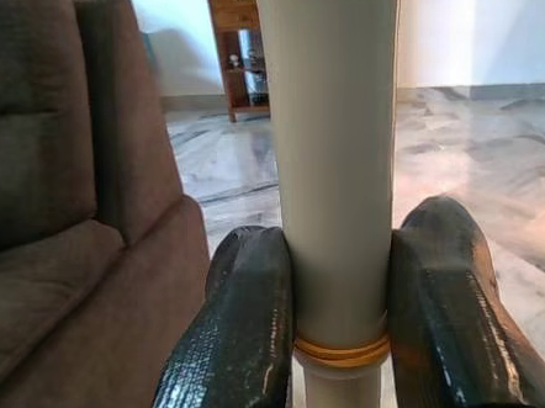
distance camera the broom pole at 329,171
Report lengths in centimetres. 8.1 centimetres
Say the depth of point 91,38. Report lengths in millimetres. 841 millimetres
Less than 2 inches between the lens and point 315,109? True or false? false
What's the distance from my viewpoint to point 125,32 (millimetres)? 869 millimetres
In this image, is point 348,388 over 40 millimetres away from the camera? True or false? true
